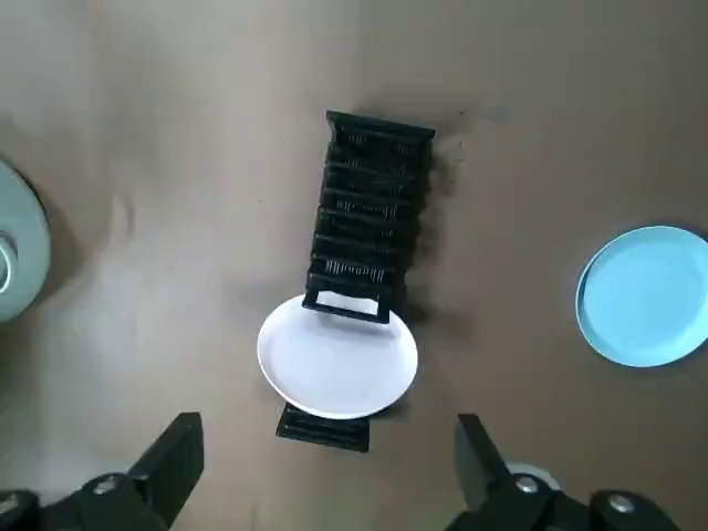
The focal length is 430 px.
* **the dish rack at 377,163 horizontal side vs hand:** right
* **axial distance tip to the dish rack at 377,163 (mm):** 377
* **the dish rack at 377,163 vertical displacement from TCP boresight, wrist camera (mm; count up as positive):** +137
